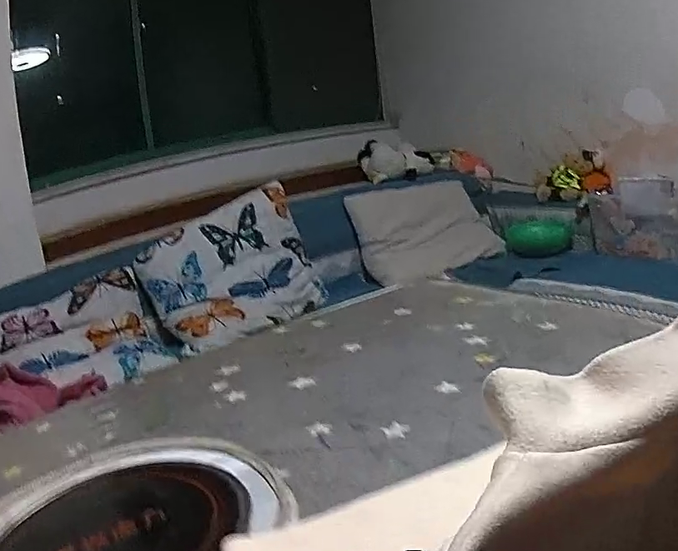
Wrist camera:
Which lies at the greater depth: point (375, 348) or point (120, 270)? point (120, 270)
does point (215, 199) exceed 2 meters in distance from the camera yes
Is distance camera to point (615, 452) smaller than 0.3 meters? yes
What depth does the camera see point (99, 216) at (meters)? 2.53 meters
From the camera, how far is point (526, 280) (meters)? 2.03 meters
